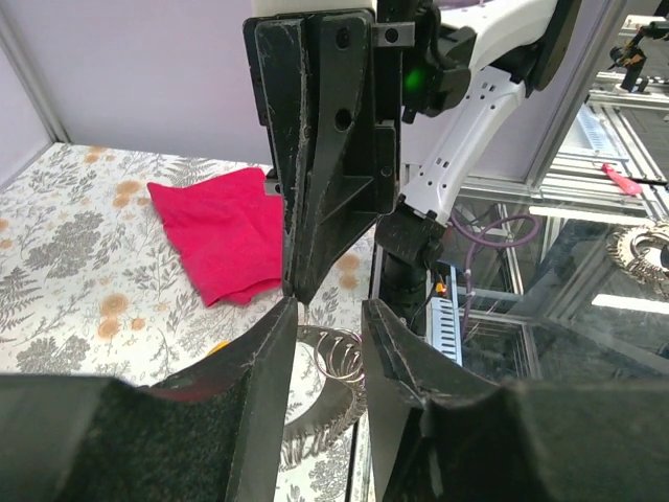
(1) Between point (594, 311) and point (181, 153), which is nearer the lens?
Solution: point (594, 311)
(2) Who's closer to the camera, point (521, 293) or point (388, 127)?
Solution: point (388, 127)
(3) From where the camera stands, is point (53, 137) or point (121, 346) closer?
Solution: point (121, 346)
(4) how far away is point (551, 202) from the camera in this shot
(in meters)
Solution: 0.788 meters
